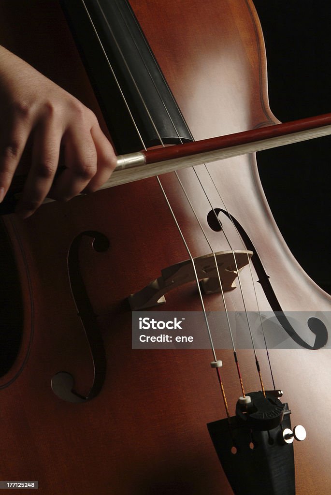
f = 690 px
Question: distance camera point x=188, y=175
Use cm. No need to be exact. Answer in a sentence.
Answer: Relative to the camera, point x=188, y=175 sits at a depth of 64 centimeters.

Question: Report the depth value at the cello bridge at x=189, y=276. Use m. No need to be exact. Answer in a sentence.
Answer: From where the picture was taken, the cello bridge at x=189, y=276 is about 0.54 meters away.

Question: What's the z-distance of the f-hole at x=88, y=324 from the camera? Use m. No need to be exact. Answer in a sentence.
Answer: Along the camera's viewing axis, the f-hole at x=88, y=324 is 0.54 meters out.

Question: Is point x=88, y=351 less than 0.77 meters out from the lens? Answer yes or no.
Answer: yes

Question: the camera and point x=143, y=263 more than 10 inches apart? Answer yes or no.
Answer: yes

